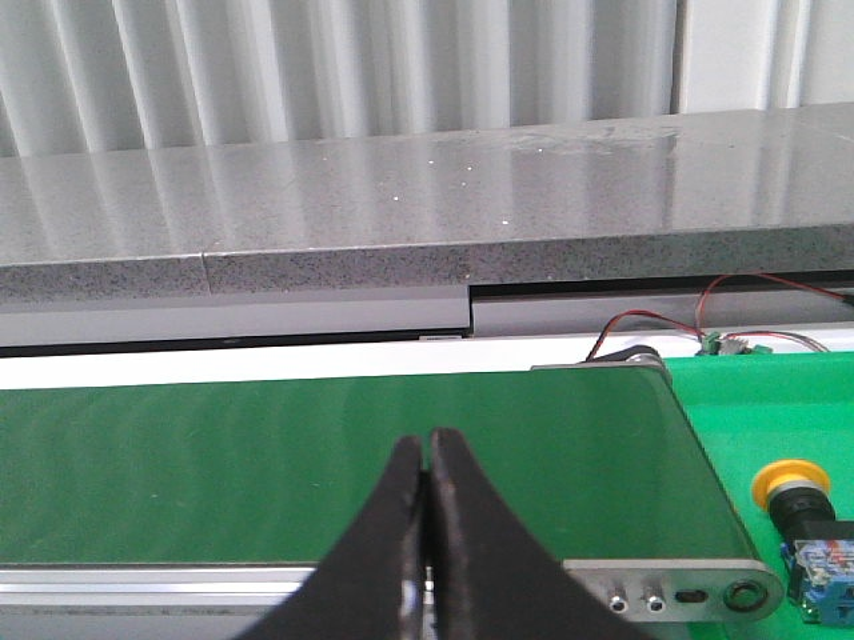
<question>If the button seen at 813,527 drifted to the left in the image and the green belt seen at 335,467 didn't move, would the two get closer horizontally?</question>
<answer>yes</answer>
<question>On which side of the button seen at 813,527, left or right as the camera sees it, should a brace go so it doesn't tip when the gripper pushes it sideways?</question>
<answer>right</answer>
